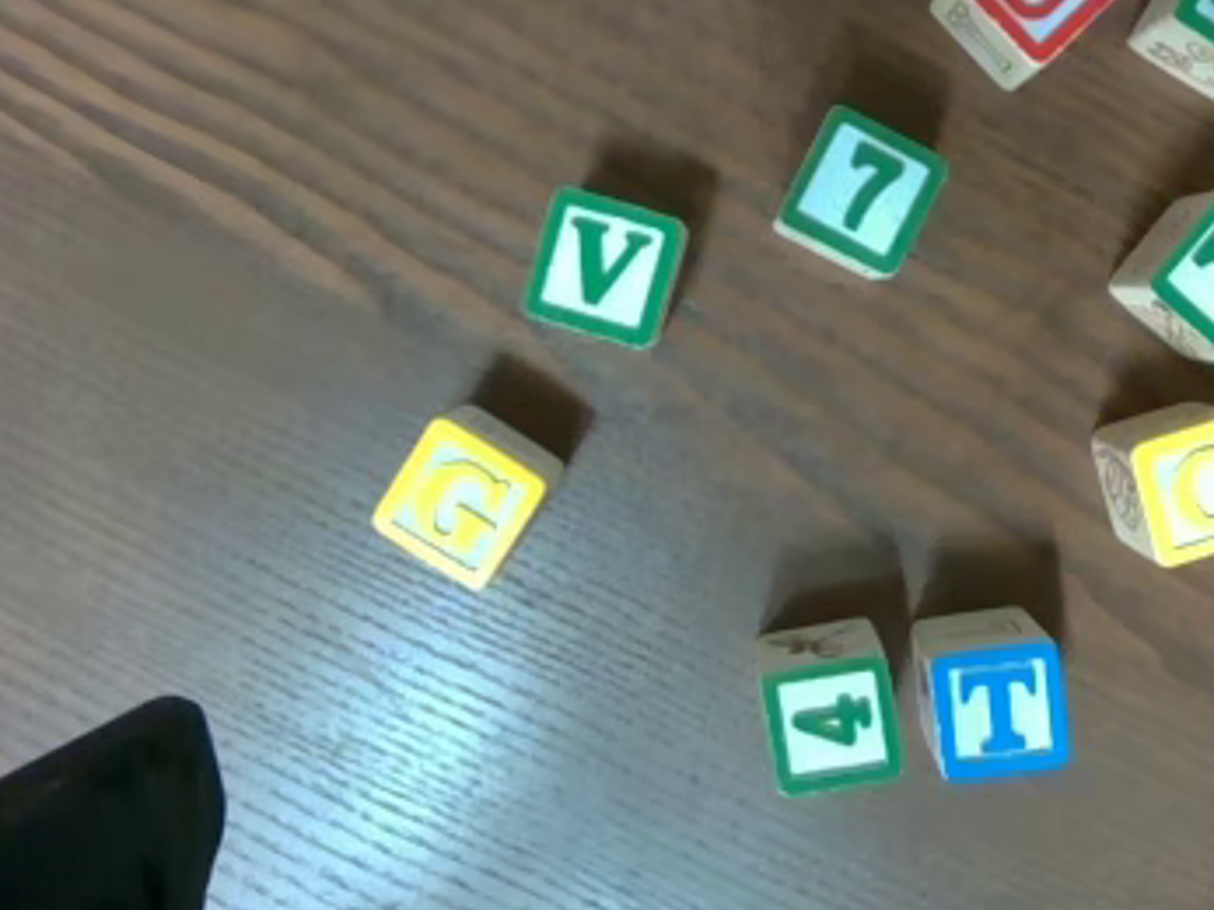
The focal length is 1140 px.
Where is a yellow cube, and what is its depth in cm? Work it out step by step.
Location: (474, 481)
Endpoints: (424, 558), (508, 429)
Apparent size = sqrt((508 - 424)^2 + (558 - 429)^2) = 154 px
Physical size: about 3.5 cm
Depth = focal length * physical size / apparent size = 1140 * 3.5 / 154 = 25.9 cm
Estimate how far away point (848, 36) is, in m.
0.284
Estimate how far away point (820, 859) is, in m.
0.296
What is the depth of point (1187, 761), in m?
0.297
